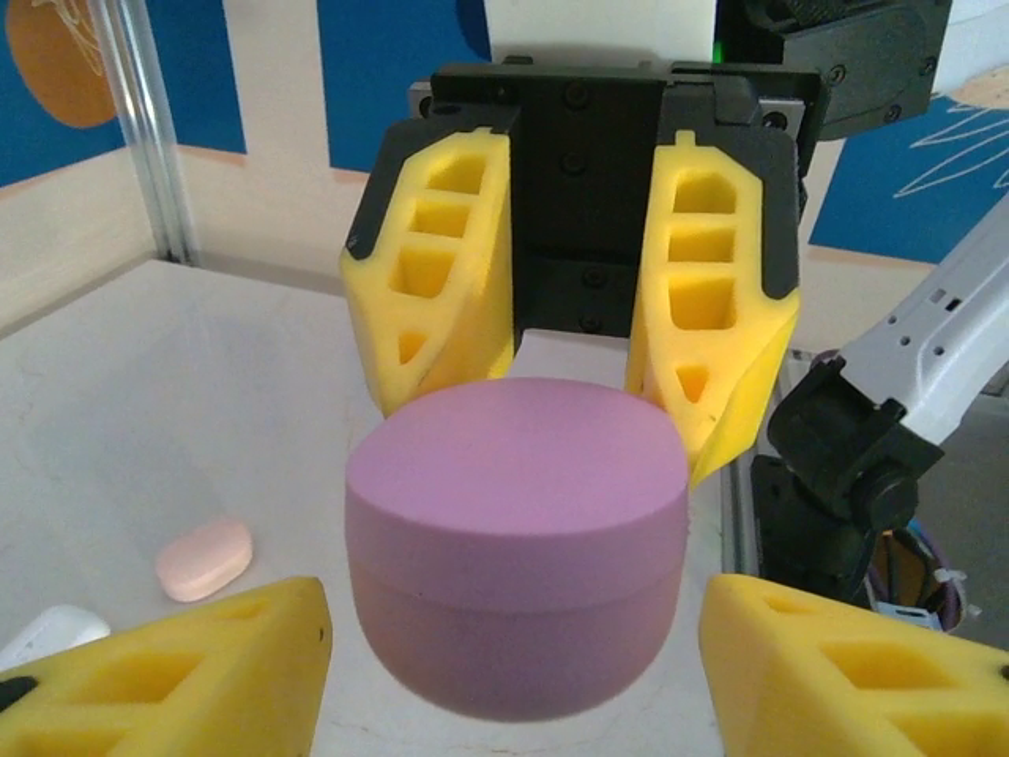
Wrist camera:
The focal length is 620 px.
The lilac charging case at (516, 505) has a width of 4.0 cm.
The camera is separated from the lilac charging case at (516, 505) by 6.4 cm.
